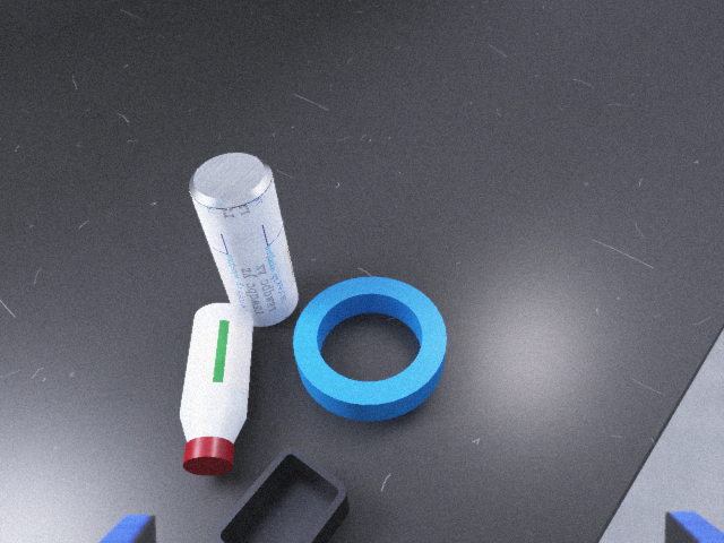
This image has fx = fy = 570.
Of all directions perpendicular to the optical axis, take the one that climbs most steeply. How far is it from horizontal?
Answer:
41°
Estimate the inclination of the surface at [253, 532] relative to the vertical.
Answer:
90°
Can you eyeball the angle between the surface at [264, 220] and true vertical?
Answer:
0°
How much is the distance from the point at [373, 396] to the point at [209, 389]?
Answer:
11 centimeters
